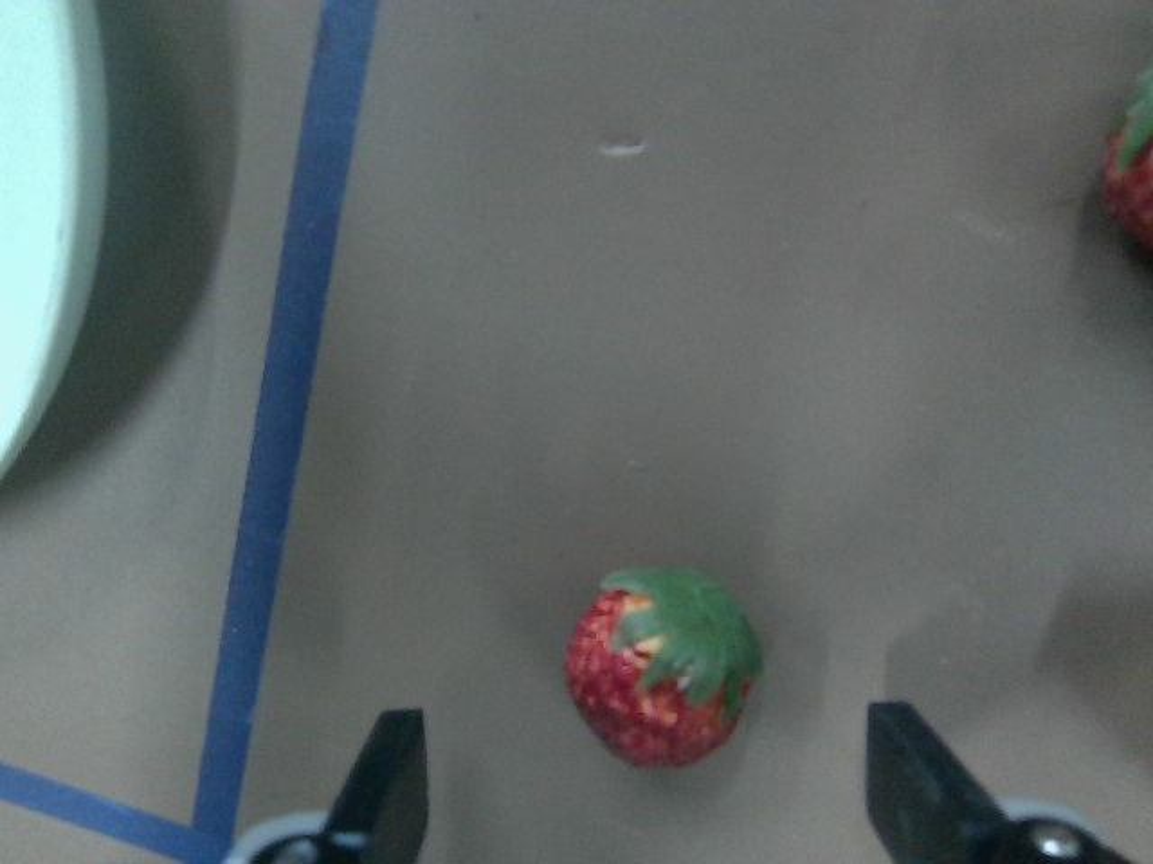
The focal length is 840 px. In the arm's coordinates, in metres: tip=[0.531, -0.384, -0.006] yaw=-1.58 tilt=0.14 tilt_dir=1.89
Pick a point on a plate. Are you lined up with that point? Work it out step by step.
Plate: at (54, 117)
Going straight down, the gripper lands at: (642, 736)
Offset right in the picture ≈ -0.090 m
Offset up in the picture ≈ 0.113 m
Picture right, in the arm's axes = (cos(yaw), sin(yaw)) = (cos(-1.58), sin(-1.58)) = (-0.009, -1.000)
Picture up, in the arm's axes = (-sin(yaw), cos(yaw)) = (1.000, -0.009)
Move = offset right · picture right + offset up · picture up = -0.090 · (-0.009, -1.000) + 0.113 · (1.000, -0.009) = (0.114, 0.089) m
Target = tip + move = (0.531, -0.384) + (0.114, 0.089) = (0.645, -0.295) m
Length of the move = √(0.114² + 0.089²) = 0.145 m
Lined up (within 0.02 m)? 0.145 ≥ 0.02, so no
